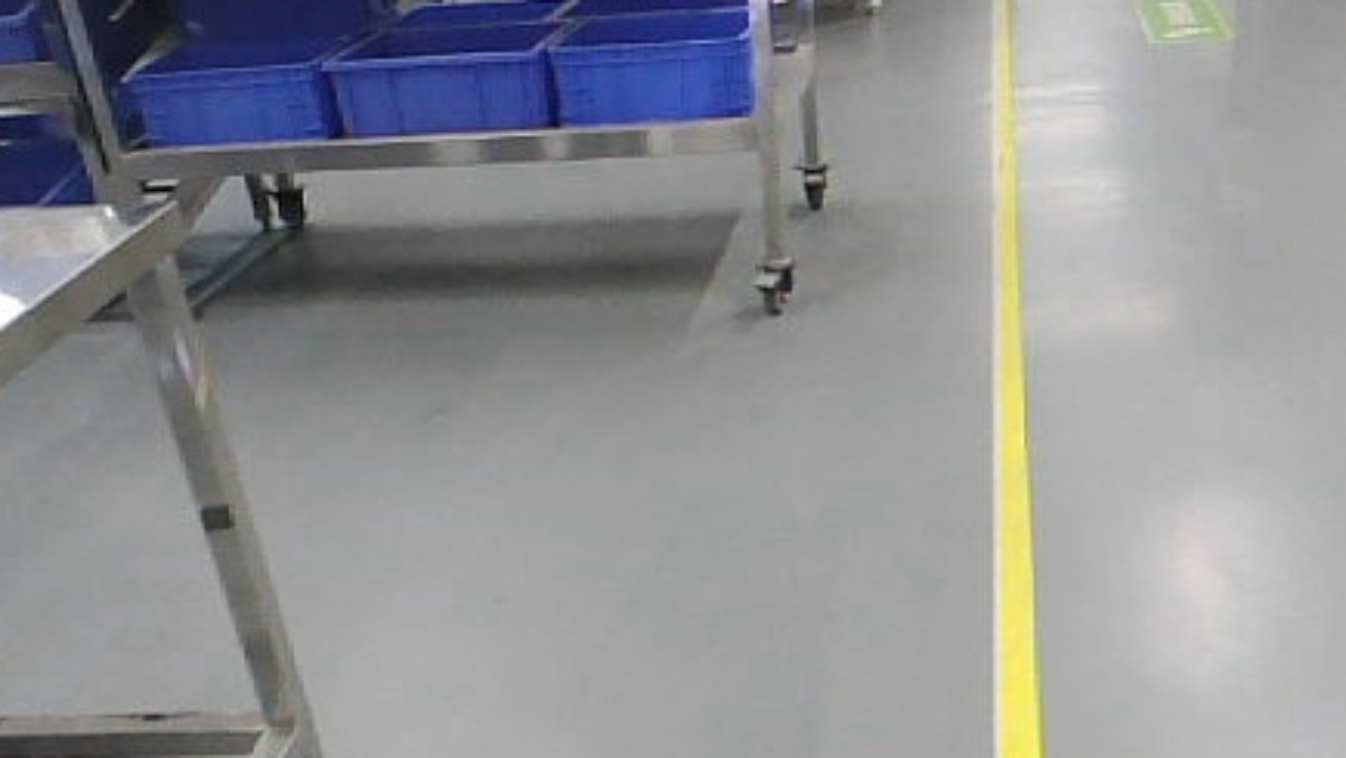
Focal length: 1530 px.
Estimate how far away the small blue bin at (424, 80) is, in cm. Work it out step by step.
Real size ≈ 47.1 cm
Endpoints: (329, 80), (549, 80)
Size in pixels = 549 − 329 = 220 px
Distance = focal length × real size ÷ size in pixels = 1530 × 47.1 ÷ 220 = 327.6 cm
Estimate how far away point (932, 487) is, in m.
2.49
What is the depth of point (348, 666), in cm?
215.2
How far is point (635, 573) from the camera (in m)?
2.32
